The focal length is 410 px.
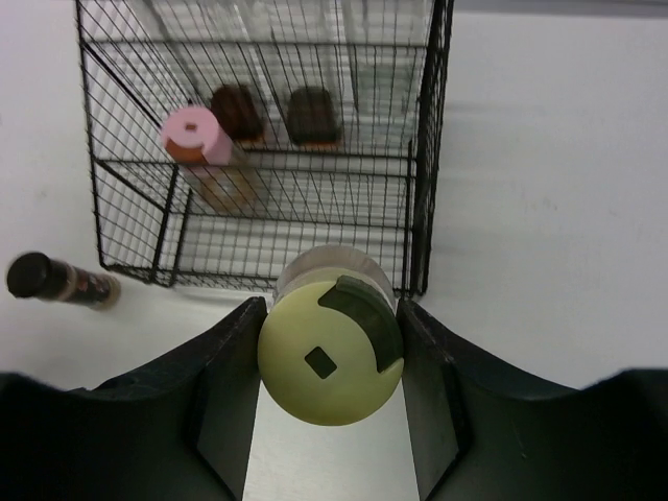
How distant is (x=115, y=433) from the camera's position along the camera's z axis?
0.050 meters

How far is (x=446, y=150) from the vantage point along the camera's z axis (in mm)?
445

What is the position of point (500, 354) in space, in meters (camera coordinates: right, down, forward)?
(0.161, 0.100, 0.387)

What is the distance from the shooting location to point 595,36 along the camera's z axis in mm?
461

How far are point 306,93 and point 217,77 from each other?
0.080 metres

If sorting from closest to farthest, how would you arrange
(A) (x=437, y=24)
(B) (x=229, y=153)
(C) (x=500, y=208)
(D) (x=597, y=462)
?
1. (D) (x=597, y=462)
2. (A) (x=437, y=24)
3. (B) (x=229, y=153)
4. (C) (x=500, y=208)

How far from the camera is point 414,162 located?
0.441 meters

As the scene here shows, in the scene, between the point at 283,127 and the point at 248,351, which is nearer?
the point at 248,351

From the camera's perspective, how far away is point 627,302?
38.7cm

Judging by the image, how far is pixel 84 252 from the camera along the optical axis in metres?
0.457

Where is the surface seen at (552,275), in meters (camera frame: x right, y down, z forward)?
(0.218, 0.026, 0.401)

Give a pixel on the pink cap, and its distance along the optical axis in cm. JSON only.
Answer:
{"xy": [190, 133], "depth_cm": 31.6}

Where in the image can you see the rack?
[423, 158]

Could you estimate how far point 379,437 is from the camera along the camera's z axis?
0.379m

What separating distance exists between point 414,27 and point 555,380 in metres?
0.326

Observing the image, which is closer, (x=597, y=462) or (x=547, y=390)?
(x=597, y=462)

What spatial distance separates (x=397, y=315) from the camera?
0.135 metres

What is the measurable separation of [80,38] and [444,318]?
375 mm

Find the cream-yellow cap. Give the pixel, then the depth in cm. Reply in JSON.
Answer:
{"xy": [329, 355], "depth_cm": 11.9}

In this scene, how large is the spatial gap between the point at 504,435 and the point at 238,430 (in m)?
0.069
